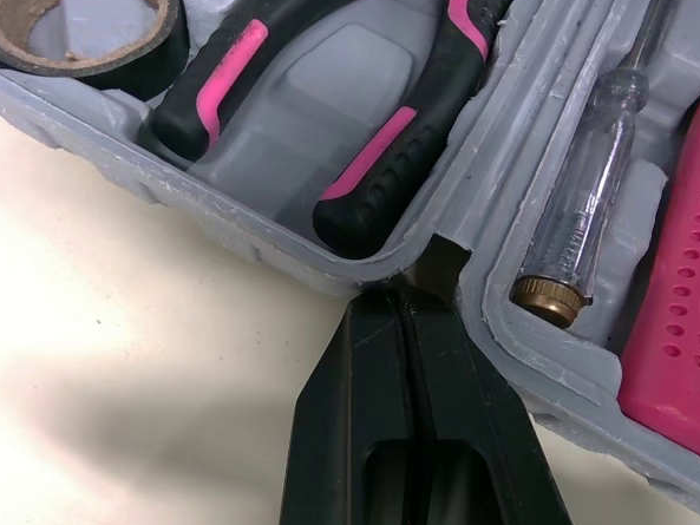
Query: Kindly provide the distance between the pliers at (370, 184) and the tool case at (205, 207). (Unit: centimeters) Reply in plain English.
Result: About 3.1 cm, straight-line.
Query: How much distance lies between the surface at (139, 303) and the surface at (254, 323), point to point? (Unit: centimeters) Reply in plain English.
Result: About 2.5 cm apart.
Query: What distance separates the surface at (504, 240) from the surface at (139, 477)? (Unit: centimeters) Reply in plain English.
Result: Looks like 8.2 cm.
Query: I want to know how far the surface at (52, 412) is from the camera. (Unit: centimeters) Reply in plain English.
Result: The camera is 9.1 cm from the surface at (52, 412).
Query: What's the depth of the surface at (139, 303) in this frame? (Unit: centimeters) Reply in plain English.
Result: I'd estimate 9.9 cm.
